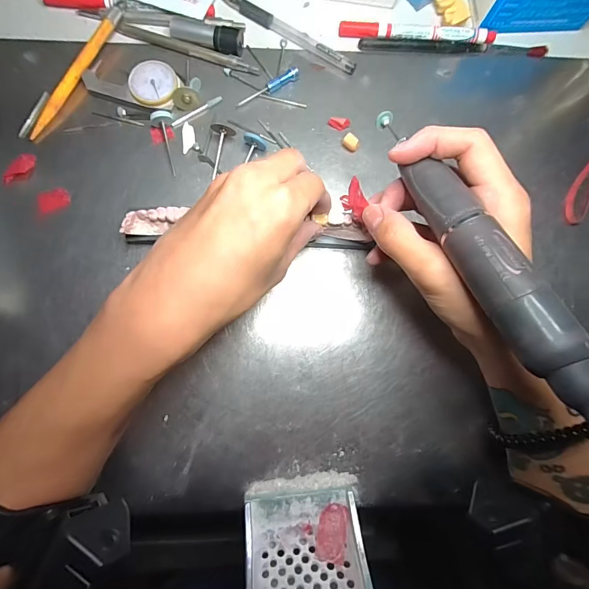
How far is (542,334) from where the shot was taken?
14.6cm

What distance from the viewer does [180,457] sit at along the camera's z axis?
0.818 feet

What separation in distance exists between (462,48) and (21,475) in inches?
17.14

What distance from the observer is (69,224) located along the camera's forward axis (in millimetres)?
265

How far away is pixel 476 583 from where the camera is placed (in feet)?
1.351

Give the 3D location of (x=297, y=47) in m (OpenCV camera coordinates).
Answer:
(0.002, -0.214, 0.304)

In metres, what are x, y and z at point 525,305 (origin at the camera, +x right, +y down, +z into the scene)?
(0.097, 0.004, 0.150)

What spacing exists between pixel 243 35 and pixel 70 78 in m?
0.145

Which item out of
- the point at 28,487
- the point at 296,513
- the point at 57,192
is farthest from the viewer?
the point at 57,192

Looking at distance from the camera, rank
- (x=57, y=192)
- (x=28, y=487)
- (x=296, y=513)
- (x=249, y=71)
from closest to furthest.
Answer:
(x=28, y=487) < (x=296, y=513) < (x=57, y=192) < (x=249, y=71)

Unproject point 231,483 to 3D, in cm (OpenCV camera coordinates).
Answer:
(-4.4, 13.2, 25.1)

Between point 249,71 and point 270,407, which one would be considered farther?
point 249,71

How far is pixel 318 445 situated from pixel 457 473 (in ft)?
0.339

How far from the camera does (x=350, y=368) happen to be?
26.4 centimetres

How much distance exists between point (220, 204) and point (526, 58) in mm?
330

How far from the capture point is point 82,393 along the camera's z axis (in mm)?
169

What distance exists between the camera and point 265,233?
0.559ft

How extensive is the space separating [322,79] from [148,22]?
15.5 centimetres

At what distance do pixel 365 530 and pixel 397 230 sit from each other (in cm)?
31.2

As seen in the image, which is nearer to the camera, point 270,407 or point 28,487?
point 28,487

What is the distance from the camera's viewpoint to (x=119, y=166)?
0.274 meters

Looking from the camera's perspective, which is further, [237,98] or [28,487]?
[237,98]

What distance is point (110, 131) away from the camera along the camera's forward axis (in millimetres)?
278
